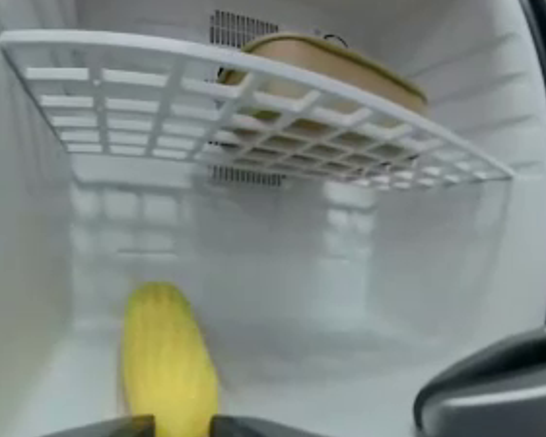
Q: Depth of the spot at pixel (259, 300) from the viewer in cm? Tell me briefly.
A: Looks like 31.1 cm.
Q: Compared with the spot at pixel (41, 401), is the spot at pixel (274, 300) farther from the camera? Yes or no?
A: Yes
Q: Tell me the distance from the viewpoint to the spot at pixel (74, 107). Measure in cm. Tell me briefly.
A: It's 14.0 cm away.
